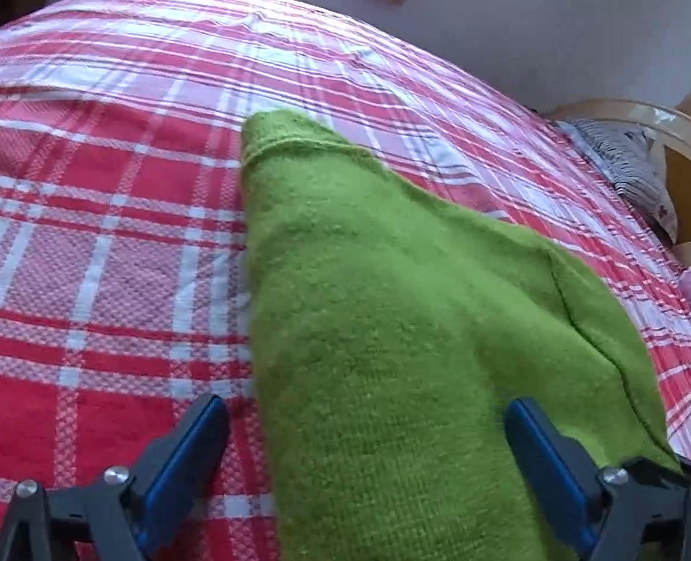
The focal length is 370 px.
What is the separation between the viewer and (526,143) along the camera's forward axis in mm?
666

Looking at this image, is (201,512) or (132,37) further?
(132,37)

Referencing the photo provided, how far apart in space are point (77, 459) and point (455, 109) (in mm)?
663

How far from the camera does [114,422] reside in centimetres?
8.9

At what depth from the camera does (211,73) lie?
288 millimetres

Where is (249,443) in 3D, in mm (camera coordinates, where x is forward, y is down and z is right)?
(103, 50, -30)

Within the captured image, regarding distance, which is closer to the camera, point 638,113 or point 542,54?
point 638,113

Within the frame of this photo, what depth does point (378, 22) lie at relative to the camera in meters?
1.629

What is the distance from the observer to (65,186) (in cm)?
13.6

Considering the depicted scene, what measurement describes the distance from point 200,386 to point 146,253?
0.064m

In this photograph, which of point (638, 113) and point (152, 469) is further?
point (638, 113)

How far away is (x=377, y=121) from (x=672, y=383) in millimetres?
435

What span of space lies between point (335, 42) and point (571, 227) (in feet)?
1.703

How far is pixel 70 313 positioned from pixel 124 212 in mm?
59

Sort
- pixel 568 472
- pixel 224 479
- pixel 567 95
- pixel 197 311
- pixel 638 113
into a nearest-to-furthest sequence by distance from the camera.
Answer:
pixel 568 472 < pixel 224 479 < pixel 197 311 < pixel 638 113 < pixel 567 95

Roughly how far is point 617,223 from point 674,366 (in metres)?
0.392

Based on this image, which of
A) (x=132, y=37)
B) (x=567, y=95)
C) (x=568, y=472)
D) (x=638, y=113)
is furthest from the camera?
(x=567, y=95)

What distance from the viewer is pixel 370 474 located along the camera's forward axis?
2.77 inches

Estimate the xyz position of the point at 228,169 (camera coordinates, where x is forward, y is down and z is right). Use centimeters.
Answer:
(19.7, -6.4, -6.7)

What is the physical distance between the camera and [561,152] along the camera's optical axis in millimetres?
829

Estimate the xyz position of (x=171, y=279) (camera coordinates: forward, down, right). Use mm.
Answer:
(134, -1, -69)

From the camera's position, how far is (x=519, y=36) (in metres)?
1.649

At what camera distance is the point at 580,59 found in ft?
4.869
